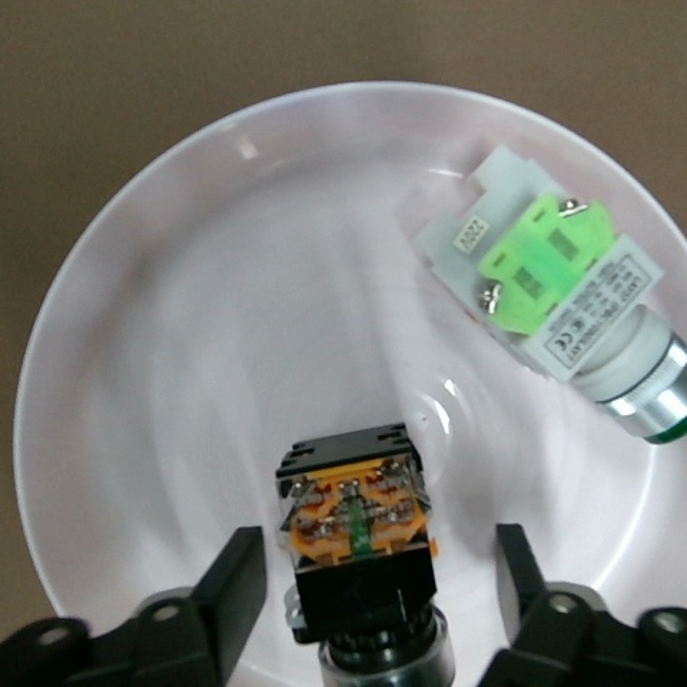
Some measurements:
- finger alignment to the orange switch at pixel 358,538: 3mm left, 19mm up
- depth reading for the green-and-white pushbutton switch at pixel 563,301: 128mm
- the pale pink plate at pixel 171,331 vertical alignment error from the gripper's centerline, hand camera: 65mm up
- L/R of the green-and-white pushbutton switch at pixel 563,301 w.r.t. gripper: right
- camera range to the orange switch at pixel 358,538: 128mm
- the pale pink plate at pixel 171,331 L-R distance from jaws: 54mm left
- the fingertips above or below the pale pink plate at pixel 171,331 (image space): below
